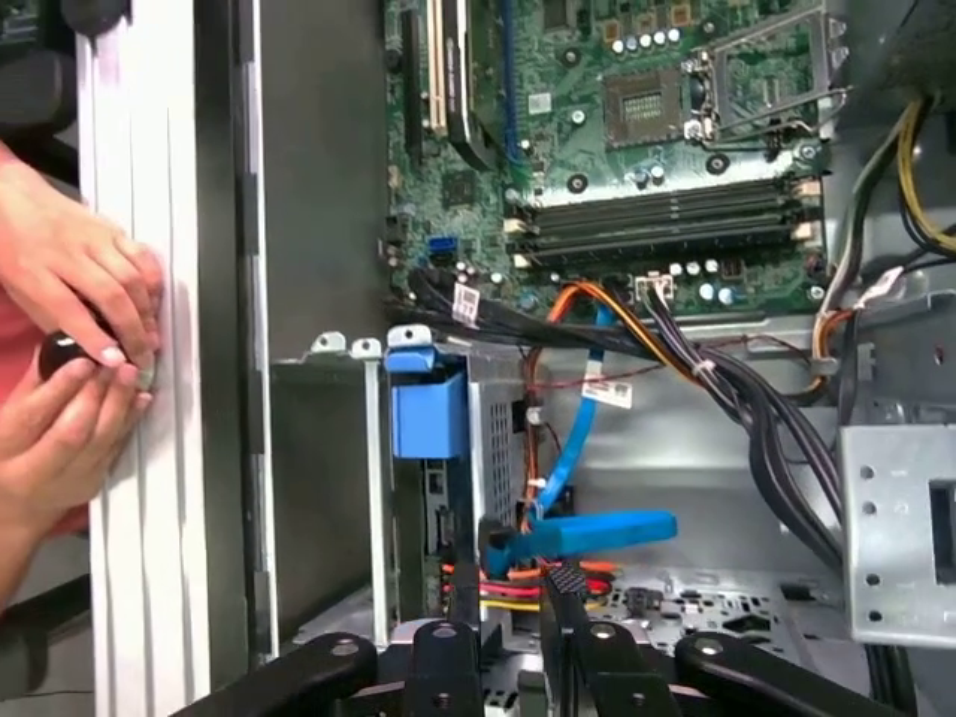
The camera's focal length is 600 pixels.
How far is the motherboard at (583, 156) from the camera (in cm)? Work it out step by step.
Real size ≈ 24.8 cm
Opposite edges: (390, 154), (826, 159)
Size in the image = √((826 - 390)² + (159 - 154)²) = 436 px
Depth = focal length · real size / size in the image = 600 · 24.8 / 436 = 34.1 cm
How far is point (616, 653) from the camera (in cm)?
10.5
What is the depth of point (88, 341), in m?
0.411
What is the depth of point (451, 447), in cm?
21.4
